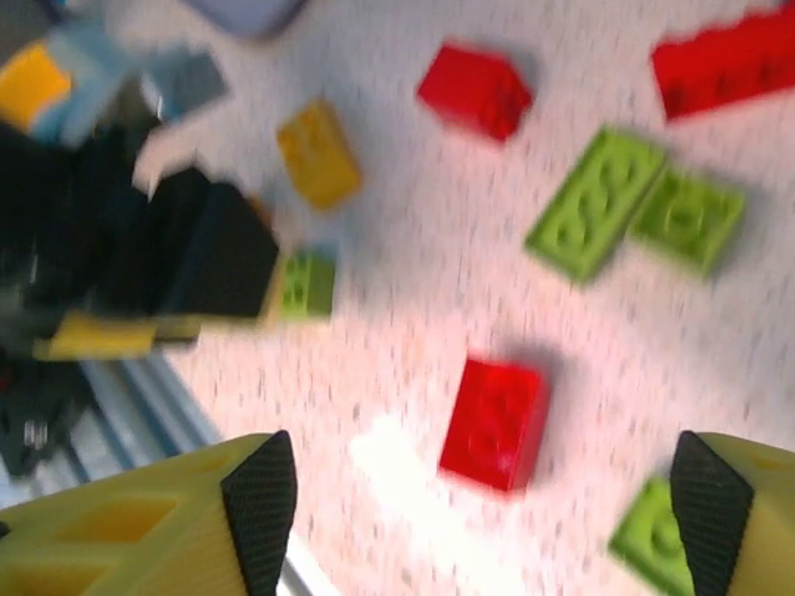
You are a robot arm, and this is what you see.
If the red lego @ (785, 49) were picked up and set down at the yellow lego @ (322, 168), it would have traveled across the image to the left.
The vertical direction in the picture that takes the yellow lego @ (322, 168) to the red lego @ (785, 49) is up.
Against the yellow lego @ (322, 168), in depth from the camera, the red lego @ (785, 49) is closer.
